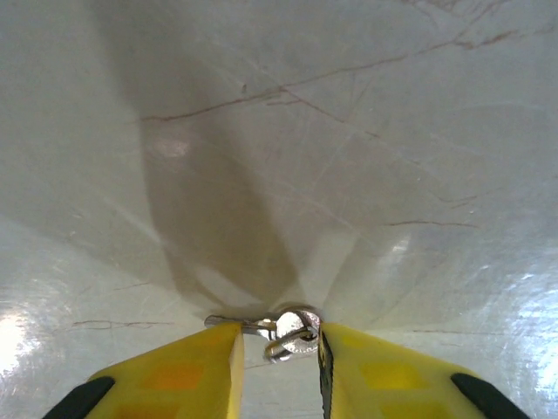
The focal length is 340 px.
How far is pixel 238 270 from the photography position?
0.277ft

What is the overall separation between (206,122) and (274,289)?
0.05m

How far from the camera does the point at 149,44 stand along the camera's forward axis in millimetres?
54

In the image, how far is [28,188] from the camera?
74 mm

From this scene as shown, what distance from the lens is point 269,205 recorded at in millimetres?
72

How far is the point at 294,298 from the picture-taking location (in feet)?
0.29

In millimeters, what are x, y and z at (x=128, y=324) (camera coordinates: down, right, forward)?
(34, -44, 103)

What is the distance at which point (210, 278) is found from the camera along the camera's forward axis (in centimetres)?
8.7

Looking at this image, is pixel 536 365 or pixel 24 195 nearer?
pixel 24 195

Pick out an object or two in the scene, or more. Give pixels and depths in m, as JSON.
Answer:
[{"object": "key", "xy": [292, 329], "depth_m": 0.095}]

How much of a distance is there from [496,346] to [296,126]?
8.5 cm

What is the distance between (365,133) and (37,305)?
10.5 centimetres

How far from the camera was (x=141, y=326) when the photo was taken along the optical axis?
0.10 metres

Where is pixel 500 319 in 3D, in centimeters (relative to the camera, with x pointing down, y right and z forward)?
(2.8, 5.8, 8.8)

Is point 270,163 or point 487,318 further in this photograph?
point 487,318

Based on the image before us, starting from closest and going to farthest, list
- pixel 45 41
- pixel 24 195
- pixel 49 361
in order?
pixel 45 41
pixel 24 195
pixel 49 361

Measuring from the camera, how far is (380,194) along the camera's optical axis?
68 mm
